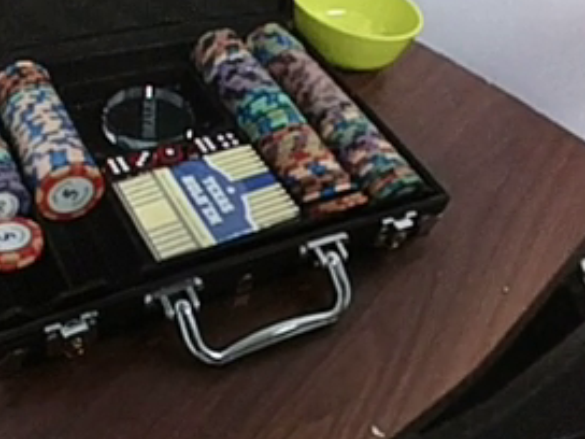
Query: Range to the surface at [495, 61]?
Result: 69 centimetres.
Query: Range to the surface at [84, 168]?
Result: 39 centimetres.
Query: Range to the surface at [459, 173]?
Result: 54 centimetres.
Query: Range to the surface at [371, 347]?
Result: 40 centimetres.
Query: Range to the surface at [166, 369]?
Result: 36 centimetres.
